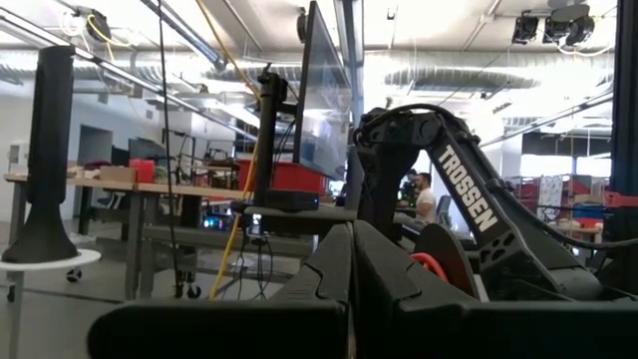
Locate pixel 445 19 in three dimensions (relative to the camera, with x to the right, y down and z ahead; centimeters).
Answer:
(138.2, -182.9, 358.5)

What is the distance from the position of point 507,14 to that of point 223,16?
3.280 m

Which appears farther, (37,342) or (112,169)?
(112,169)

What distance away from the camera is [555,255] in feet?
0.855

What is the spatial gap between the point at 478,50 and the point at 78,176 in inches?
174.99

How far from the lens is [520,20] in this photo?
3.402 meters

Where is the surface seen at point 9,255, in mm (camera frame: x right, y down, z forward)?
(-1355, 317, 1387)

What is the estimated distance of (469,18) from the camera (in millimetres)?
3536

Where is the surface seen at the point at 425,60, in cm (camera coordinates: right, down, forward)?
(131.6, -155.7, 408.5)

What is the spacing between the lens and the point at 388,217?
17.10 inches

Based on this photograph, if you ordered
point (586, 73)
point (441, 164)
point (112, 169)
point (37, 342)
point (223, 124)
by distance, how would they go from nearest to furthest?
point (441, 164)
point (37, 342)
point (112, 169)
point (586, 73)
point (223, 124)

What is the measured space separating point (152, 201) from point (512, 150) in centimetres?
516.3

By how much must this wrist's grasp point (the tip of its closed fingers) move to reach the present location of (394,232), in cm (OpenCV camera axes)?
(18.7, 11.7, 76.9)

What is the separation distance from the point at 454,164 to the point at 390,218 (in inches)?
5.47

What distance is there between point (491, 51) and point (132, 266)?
14.835ft

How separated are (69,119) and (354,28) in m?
2.097

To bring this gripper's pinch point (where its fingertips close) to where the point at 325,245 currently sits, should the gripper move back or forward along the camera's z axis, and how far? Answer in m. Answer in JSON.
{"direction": "back", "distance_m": 0.026}

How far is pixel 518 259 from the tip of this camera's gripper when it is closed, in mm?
201

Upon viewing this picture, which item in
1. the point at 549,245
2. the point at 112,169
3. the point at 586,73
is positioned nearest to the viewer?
the point at 549,245

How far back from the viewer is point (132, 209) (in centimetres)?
231.9

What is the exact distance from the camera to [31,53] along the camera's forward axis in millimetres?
4501

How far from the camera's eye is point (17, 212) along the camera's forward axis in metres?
2.580

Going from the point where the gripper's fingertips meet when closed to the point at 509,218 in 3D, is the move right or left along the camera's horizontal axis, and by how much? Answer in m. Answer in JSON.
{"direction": "right", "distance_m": 0.152}

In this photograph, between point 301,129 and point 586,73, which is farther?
point 586,73

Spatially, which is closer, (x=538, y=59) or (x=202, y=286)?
(x=202, y=286)

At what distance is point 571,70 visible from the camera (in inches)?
153.35

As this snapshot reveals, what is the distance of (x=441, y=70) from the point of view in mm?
4080
